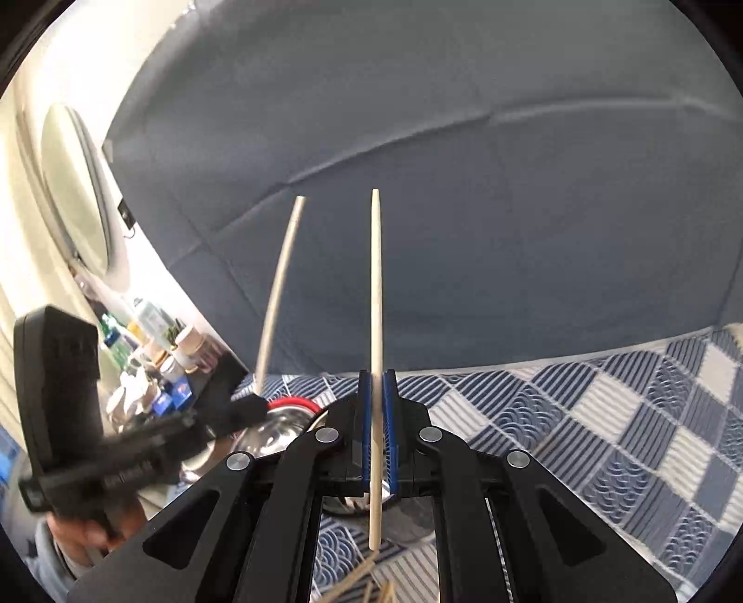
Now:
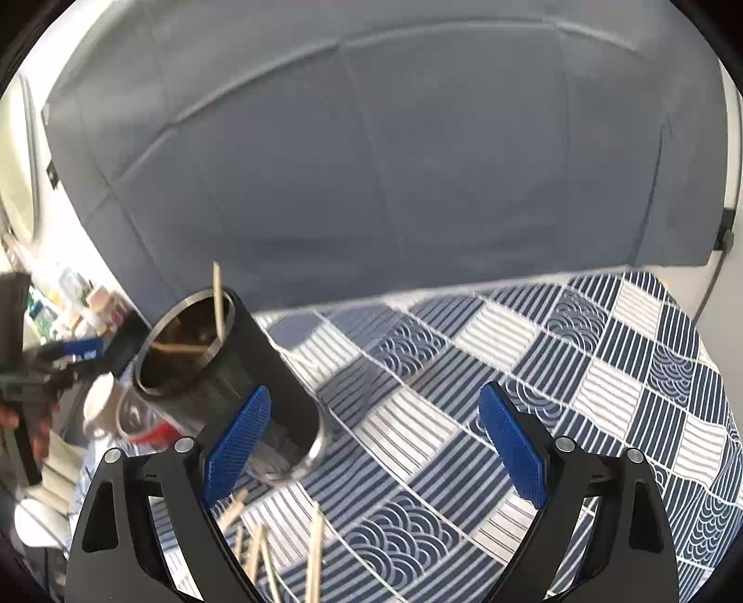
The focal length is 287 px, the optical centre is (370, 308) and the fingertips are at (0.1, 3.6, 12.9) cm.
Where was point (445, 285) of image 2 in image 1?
[563, 355]
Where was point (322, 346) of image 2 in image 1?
[449, 413]
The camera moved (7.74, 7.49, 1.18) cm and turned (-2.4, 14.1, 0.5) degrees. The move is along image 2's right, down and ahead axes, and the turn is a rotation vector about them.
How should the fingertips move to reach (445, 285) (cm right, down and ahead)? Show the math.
In image 1: (563, 355)
Lens distortion: too large to triangulate
Depth by eye: about 36.0 cm
Right of the camera: about 9.7 cm
Down from the camera: about -3.1 cm
Offset = (right, down, depth) - fingertips = (9.7, -3.1, 36.0) - (0.1, 3.6, 12.9) = (9.6, -6.7, 23.1) cm
Between the fingers? no
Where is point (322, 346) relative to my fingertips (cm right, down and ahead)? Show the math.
In image 1: (449, 413)
Lens distortion: too large to triangulate
Depth by eye: about 35.5 cm
Right of the camera = (x - centre x) * depth / focal length = (322 - 370) * 35.5 / 287 = -5.9 cm
Down from the camera = (y - centre y) * depth / focal length = (346 - 308) * 35.5 / 287 = 4.7 cm
Offset = (right, down, depth) - fingertips = (-5.9, 4.7, 35.5) - (0.1, 3.6, 12.9) = (-6.0, 1.1, 22.6) cm
Between the fingers? no
